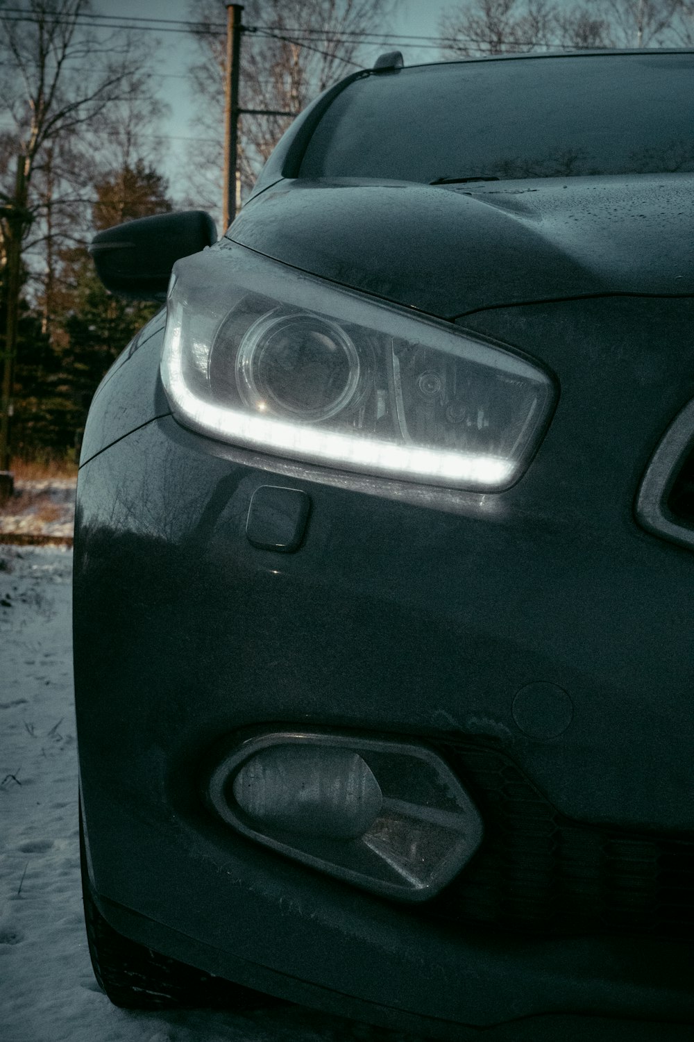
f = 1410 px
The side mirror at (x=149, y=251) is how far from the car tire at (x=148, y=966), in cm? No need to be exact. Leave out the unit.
111

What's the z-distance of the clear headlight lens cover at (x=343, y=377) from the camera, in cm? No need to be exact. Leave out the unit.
163

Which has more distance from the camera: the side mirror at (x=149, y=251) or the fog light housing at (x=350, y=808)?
side mirror

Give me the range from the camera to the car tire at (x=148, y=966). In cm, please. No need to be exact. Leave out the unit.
186

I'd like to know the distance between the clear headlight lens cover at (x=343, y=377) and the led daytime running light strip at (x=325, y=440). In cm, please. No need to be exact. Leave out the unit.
8

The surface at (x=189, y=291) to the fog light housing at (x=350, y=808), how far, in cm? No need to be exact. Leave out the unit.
65

